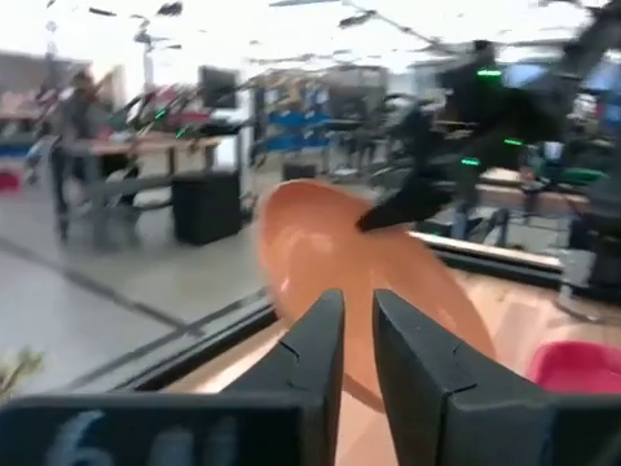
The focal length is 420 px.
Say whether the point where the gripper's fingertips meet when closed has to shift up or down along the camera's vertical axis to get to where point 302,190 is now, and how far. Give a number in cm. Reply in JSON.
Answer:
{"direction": "up", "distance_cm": 5.9}

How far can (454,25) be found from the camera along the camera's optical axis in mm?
5066

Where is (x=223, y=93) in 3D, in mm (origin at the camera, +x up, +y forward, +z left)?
(1475, 4483, 923)

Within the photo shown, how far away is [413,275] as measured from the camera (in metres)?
0.418

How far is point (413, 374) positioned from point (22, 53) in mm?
5605

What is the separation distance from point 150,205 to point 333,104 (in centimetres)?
261.1

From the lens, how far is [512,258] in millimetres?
760

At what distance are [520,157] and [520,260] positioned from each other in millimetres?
338

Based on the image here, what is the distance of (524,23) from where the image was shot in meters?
4.579

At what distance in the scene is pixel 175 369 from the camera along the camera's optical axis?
0.427m

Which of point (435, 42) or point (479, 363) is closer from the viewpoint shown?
point (479, 363)

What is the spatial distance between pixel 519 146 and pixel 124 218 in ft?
13.361

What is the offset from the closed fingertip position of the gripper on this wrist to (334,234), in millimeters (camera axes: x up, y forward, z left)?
(18, 304, -10)

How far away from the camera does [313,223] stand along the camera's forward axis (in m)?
0.398

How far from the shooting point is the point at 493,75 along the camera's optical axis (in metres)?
0.422

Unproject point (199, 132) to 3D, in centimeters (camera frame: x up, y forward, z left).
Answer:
(98.3, 415.3, 108.2)

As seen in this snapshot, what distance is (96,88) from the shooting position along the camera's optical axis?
3.476 metres

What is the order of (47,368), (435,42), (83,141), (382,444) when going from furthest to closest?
1. (435,42)
2. (83,141)
3. (47,368)
4. (382,444)

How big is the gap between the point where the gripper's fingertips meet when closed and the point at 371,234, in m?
0.342

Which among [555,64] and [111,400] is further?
[555,64]

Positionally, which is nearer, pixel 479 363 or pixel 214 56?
pixel 479 363

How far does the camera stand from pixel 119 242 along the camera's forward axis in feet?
12.046

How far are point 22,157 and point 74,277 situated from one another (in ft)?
8.423

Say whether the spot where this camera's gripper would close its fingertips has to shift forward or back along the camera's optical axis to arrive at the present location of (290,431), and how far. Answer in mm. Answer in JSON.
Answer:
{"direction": "back", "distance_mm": 74}

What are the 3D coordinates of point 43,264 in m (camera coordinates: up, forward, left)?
(-0.238, 3.172, 1.997)

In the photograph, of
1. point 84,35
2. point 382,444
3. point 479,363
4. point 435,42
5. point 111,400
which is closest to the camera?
point 111,400

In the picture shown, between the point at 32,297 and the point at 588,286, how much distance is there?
2962 millimetres
